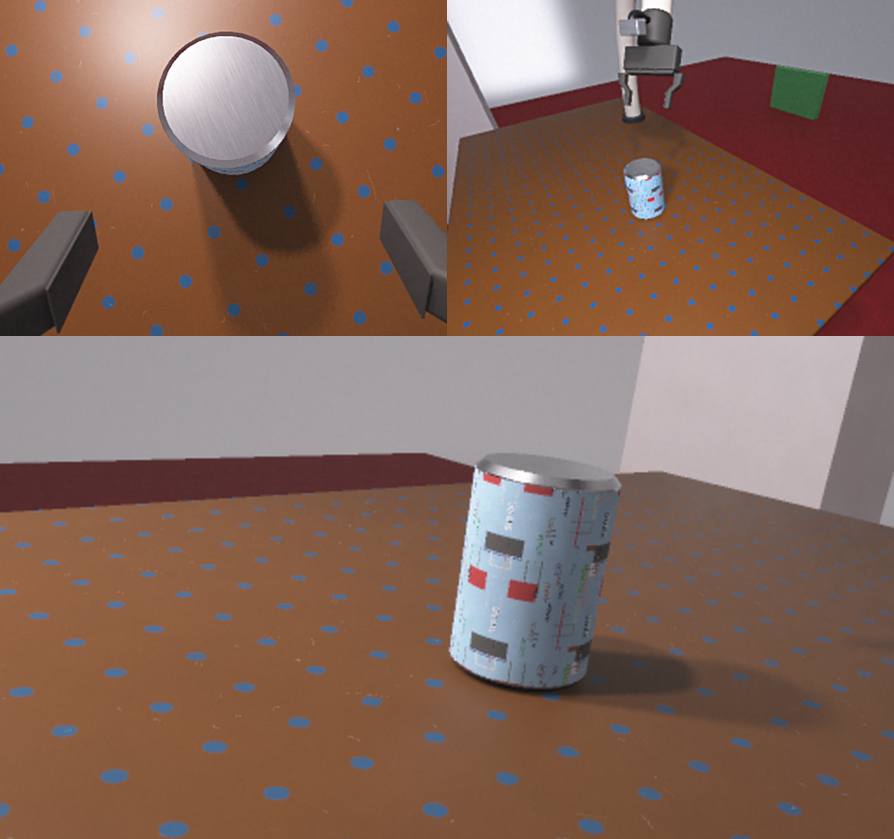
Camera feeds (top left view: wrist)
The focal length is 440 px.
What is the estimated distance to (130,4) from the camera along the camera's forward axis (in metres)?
0.347

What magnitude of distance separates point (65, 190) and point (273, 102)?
194 mm

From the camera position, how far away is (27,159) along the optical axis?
34.5 centimetres

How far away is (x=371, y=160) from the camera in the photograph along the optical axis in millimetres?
330

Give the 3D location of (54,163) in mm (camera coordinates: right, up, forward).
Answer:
(-129, 4, 344)

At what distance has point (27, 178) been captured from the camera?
1.130 ft

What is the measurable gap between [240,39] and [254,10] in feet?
0.417

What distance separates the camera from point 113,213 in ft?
1.113

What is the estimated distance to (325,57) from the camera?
0.335m

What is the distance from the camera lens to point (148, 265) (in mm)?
336

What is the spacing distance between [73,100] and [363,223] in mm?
243

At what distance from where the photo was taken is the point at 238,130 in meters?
0.226

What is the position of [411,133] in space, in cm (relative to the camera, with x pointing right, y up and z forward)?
(14.6, 2.7, 32.9)

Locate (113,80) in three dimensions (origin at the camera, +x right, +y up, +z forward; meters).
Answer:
(-0.086, 0.068, 0.344)

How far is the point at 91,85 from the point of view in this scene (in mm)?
345
